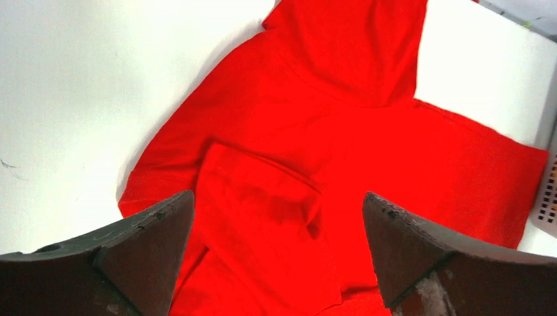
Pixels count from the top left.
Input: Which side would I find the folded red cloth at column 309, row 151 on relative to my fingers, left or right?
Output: right
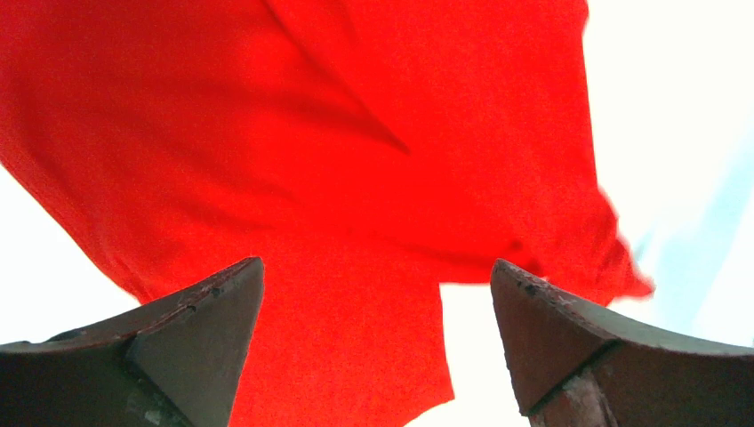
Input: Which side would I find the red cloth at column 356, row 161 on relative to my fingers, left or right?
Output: left
